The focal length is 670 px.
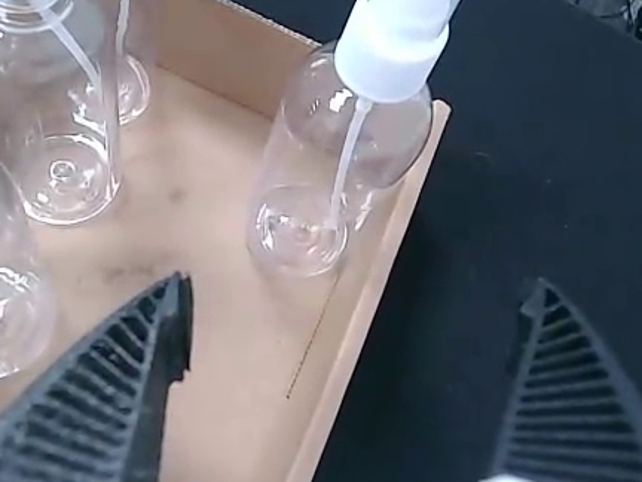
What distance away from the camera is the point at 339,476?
0.22 m

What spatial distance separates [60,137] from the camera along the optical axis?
7.27 inches

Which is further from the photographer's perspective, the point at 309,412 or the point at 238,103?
the point at 238,103

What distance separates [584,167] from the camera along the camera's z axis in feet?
0.96

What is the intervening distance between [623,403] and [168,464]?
154mm

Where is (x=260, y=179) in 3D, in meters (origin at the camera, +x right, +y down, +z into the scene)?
(-0.020, -0.020, 0.220)

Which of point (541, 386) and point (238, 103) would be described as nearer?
point (541, 386)

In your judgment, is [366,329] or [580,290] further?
[580,290]

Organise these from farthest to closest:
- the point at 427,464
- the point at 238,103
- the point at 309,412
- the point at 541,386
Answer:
the point at 238,103
the point at 427,464
the point at 309,412
the point at 541,386

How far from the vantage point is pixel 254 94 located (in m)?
0.26

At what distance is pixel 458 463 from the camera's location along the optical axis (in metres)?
0.23

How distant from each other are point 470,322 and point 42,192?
157mm

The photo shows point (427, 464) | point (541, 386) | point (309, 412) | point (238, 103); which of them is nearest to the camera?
point (541, 386)

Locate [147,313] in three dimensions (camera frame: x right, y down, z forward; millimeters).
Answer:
(-29, 12, 112)

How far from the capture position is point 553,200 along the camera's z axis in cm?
28.3

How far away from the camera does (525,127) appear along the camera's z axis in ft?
0.97

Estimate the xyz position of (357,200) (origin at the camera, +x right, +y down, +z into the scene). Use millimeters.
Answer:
(10, -12, 195)

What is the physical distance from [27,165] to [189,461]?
104 millimetres

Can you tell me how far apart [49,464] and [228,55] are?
0.19m

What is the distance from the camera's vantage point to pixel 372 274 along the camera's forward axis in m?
0.19

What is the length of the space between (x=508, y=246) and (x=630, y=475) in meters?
0.19

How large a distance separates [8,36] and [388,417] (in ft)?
0.54

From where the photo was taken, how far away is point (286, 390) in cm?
22.7
